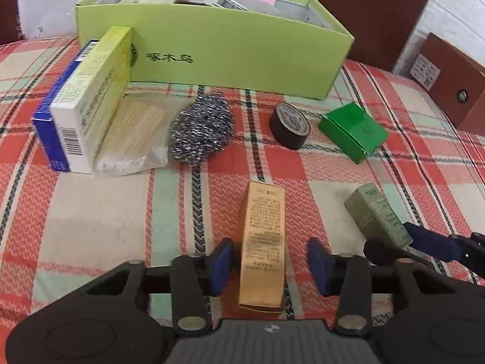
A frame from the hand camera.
open gripper how much for the tall gold box at pixel [263, 241]? (in cm) Number only. Answer: 2.4
As seen in the photo, which lies farther from the camera: the tall gold box at pixel [263, 241] or the lime-green open box at pixel [217, 50]? Answer: lime-green open box
how far away is the tall gold box at pixel [263, 241] from the lime-green open box at pixel [217, 50]
(in cm) Number only. Answer: 19.1
